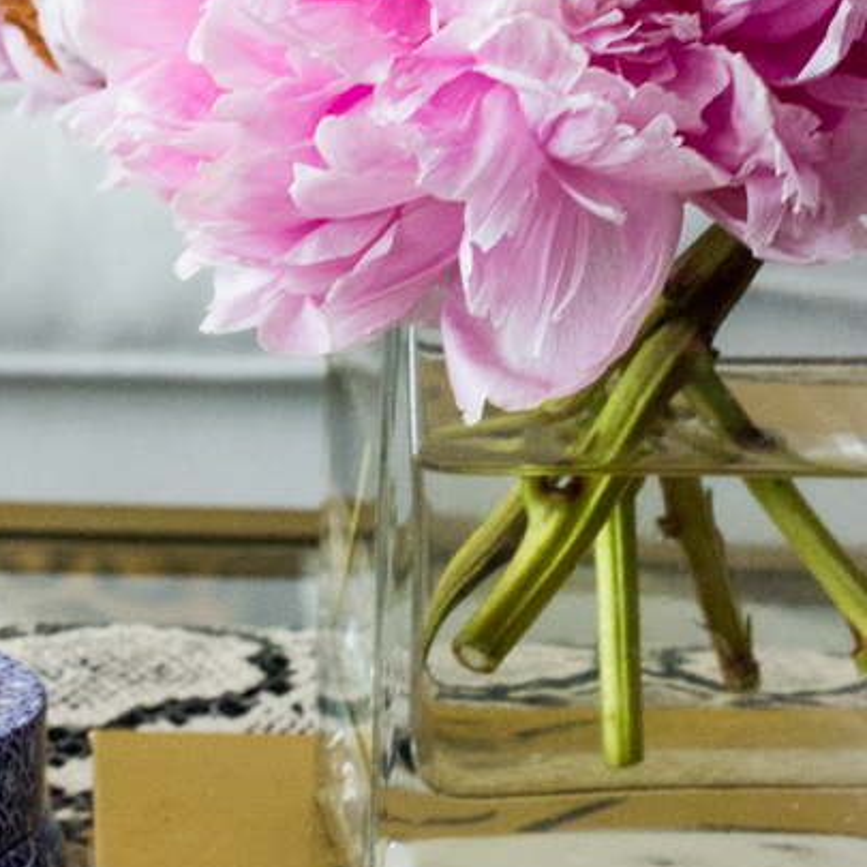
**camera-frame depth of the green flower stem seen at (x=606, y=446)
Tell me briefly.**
It's 557 millimetres away.

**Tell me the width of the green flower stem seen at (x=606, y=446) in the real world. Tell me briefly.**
Around 8 millimetres, I'd say.

